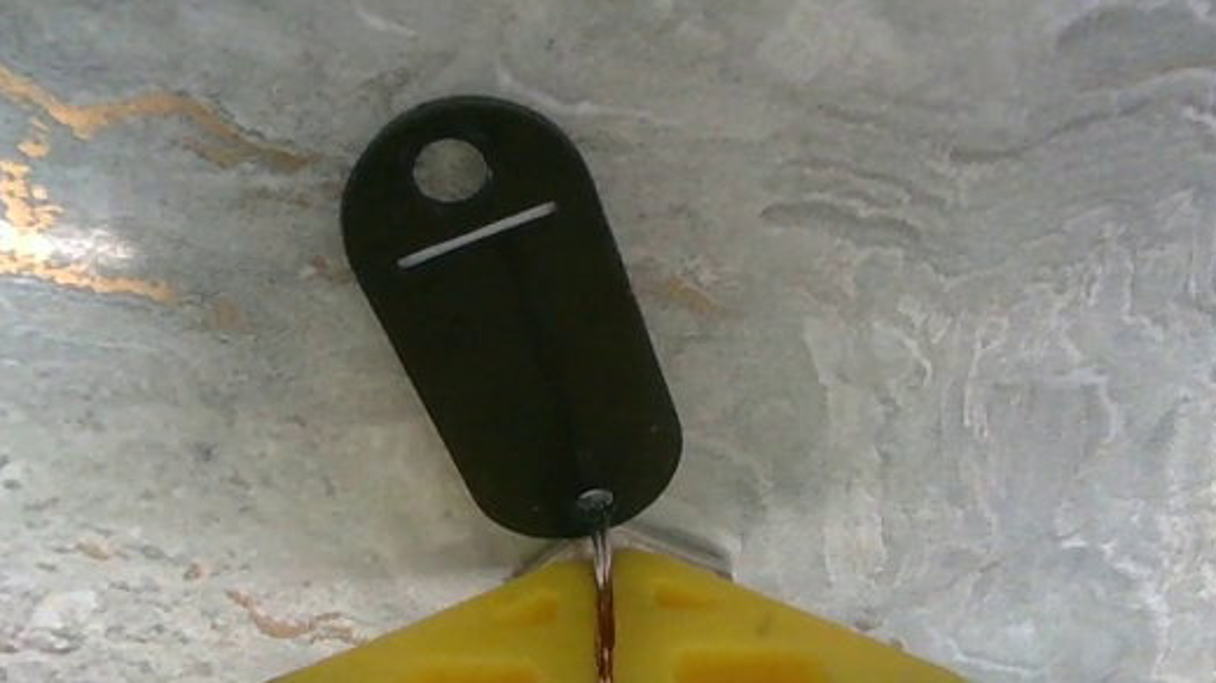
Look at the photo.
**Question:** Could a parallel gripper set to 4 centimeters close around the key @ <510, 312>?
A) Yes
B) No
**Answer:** A) Yes

